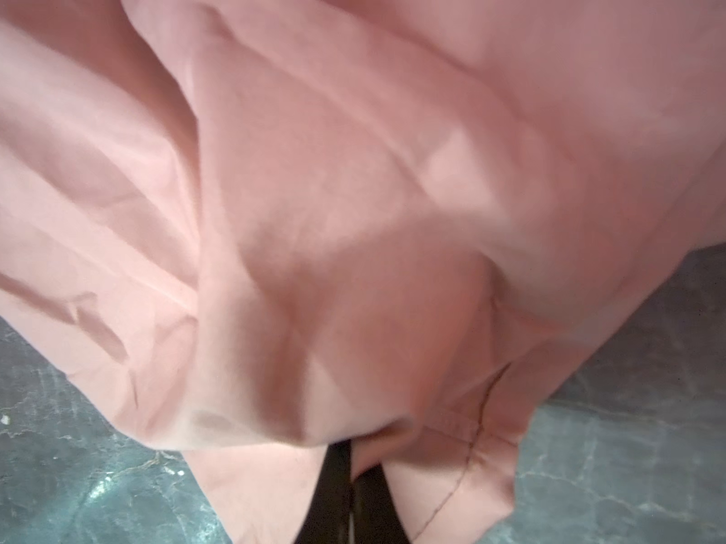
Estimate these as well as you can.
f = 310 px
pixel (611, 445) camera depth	4.7 in
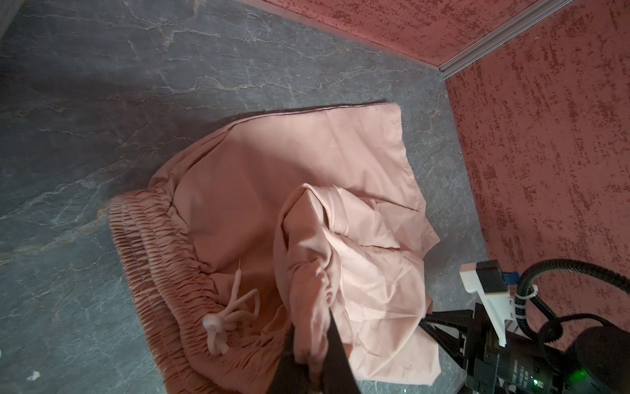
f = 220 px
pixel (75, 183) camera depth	8.2 in
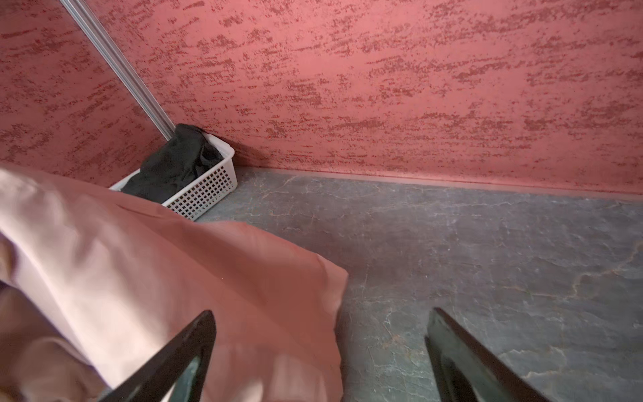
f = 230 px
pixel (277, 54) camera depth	17.7 in
